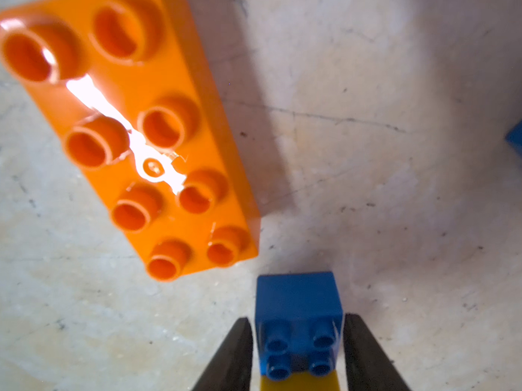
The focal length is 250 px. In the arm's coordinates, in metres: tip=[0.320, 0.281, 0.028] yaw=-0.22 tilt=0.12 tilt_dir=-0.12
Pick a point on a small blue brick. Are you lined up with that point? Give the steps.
Small blue brick: at (299, 311)
Spot straight below the gripper: (297, 337)
Error right in the image ≈ 0.001 m
Error up in the image ≈ 0.015 m
Image right, in the arm's axes = (cos(yaw), sin(yaw)) = (cos(-0.22), sin(-0.22)) = (0.976, -0.218)
Image up, in the arm's axes = (-sin(yaw), cos(yaw)) = (0.218, 0.976)
Move = error right * image right + error up * image up = 0.001 * (0.976, -0.218) + 0.015 * (0.218, 0.976) = (0.004, 0.014) m
Goal = tip + move = (0.320, 0.281) + (0.004, 0.014) = (0.324, 0.295) m
Length of the move = sqrt(0.004^2 + 0.014^2) = 0.015 m
Lined up (within 0.02 m)? 0.015 < 0.02, so yes
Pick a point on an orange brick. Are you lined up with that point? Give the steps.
Orange brick: at (101, 50)
Spot straight below the gripper: (297, 337)
Error right in the image ≈ -0.037 m
Error up in the image ≈ 0.089 m
Image right, in the arm's axes = (cos(yaw), sin(yaw)) = (cos(-0.22), sin(-0.22)) = (0.976, -0.218)
Image up, in the arm's axes = (-sin(yaw), cos(yaw)) = (0.218, 0.976)
Move = error right * image right + error up * image up = -0.037 * (0.976, -0.218) + 0.089 * (0.218, 0.976) = (-0.017, 0.095) m
Goal = tip + move = (0.320, 0.281) + (-0.017, 0.095) = (0.303, 0.376) m
Length of the move = sqrt((-0.017)^2 + 0.095^2) = 0.097 m
Lined up (within 0.02 m)? 0.097 >= 0.02, so no
